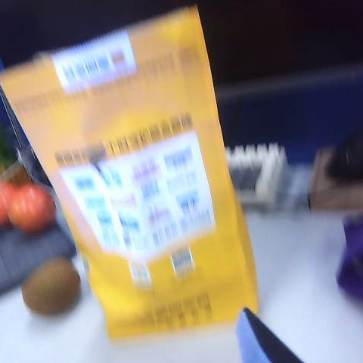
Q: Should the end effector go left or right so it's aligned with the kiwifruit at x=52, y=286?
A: left
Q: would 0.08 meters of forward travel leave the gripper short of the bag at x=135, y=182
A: yep
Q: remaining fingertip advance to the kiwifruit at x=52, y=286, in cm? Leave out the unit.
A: 21.8
